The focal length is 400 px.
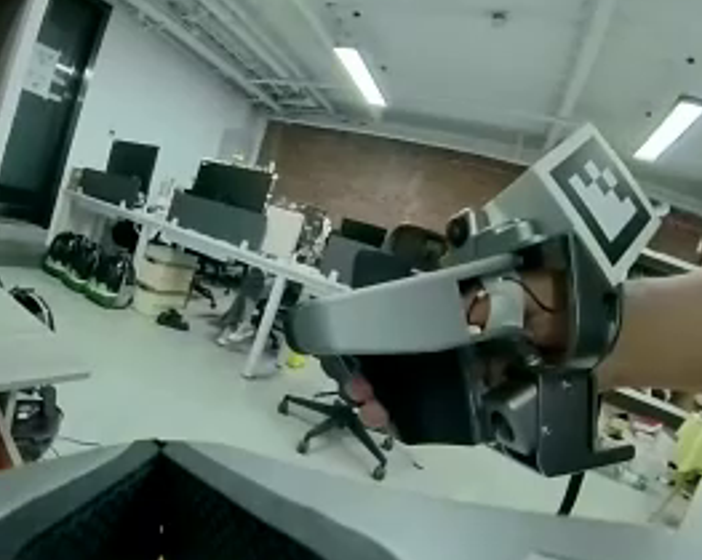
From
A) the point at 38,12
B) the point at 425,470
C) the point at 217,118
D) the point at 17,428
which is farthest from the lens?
the point at 217,118

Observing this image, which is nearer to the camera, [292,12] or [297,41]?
[292,12]

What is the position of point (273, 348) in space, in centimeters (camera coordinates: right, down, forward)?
(-59.6, 55.7, 326.4)

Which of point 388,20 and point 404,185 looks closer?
point 388,20

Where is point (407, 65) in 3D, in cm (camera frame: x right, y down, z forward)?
(69.2, -212.5, 402.8)

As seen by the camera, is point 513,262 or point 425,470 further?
point 425,470

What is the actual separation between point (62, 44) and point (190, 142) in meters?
1.999

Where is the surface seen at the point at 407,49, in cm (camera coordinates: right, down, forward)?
(66.3, -212.7, 371.2)

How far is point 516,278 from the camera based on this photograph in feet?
0.706

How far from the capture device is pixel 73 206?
3.149 metres

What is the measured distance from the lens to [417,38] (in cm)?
348.5

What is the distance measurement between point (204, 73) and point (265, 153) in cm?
161.8

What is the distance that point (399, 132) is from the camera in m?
5.341

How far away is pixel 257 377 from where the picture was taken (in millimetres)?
2614

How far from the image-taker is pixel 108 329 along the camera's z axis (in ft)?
7.487

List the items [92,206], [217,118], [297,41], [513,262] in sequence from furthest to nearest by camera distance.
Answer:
[217,118] > [297,41] > [92,206] > [513,262]

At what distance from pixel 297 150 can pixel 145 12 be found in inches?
114.71

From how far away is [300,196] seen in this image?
5606mm

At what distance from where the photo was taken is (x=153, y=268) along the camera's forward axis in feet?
9.484

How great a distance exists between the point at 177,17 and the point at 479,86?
10.412 feet

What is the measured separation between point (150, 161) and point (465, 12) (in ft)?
9.247

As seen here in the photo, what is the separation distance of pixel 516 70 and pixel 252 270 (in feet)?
9.791

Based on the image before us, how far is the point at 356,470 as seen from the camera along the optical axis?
1964mm
